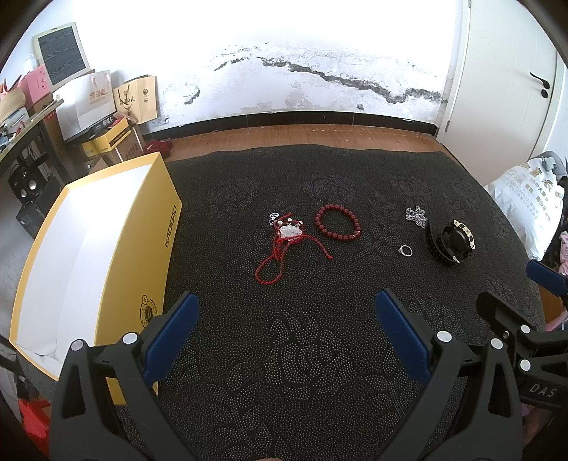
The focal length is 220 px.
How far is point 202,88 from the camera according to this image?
1185mm

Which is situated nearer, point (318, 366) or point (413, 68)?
point (318, 366)

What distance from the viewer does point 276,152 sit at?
1.396ft

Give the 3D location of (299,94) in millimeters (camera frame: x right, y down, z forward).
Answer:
(100, -940, 1292)

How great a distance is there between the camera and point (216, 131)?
57.45 inches

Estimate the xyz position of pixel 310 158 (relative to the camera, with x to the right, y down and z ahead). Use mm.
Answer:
(50, -139, 407)

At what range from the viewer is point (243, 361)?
0.631ft

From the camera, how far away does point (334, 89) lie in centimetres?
125.9

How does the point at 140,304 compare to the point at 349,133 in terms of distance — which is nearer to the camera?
the point at 140,304

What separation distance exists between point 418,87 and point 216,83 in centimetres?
149.7

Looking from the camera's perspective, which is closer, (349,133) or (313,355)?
(313,355)

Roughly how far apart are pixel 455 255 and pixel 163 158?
1580mm

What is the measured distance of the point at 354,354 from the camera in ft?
0.631

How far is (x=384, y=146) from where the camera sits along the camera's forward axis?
1.288 m

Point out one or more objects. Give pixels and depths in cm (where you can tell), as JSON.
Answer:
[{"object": "black watch", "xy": [452, 243], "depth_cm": 25.7}, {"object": "white door", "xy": [504, 89]}, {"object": "small silver ring", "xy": [405, 251]}, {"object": "white pendant", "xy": [290, 231], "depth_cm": 28.7}, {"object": "black patterned cloth", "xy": [284, 355], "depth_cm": 19.7}, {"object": "silver chain", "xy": [416, 215]}]

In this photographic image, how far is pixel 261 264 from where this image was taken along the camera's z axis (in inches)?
10.41

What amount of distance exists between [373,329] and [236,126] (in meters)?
1.579

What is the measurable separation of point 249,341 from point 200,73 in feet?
5.118
